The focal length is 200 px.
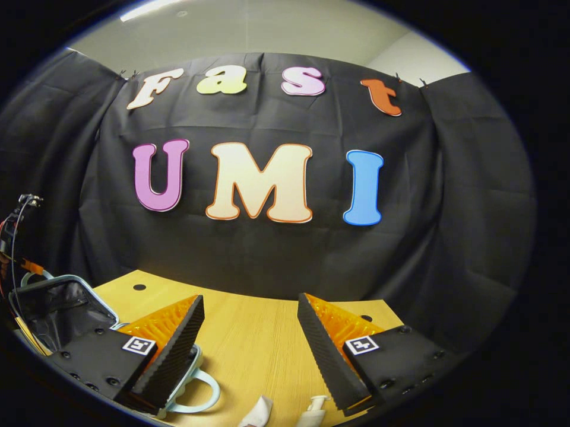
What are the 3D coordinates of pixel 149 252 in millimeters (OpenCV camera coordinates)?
(-568, 191, 638)

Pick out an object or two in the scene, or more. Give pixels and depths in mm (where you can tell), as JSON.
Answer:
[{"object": "white tube", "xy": [257, 411]}, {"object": "pale blue loop handle", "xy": [197, 391]}, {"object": "white pump bottle", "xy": [312, 408]}, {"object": "wooden table", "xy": [253, 331], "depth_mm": 442}]

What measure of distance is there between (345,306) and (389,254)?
293mm

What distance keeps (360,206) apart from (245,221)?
0.42m

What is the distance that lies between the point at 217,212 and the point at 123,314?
0.53 meters

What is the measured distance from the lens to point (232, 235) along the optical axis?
2.141 feet

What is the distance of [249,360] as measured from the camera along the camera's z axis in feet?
1.03

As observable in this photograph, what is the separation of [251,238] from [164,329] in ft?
1.92

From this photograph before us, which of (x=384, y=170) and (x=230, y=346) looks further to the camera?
(x=384, y=170)

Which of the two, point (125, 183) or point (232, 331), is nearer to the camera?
point (232, 331)

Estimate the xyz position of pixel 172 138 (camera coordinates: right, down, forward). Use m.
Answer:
(-0.434, -0.352, 0.607)

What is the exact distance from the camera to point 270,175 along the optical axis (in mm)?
647

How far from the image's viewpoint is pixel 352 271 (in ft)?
2.24

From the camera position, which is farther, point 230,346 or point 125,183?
point 125,183

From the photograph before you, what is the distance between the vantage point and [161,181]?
61.1 cm

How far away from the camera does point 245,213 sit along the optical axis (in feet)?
2.13

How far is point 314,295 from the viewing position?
0.69 m

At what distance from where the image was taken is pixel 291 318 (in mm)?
540
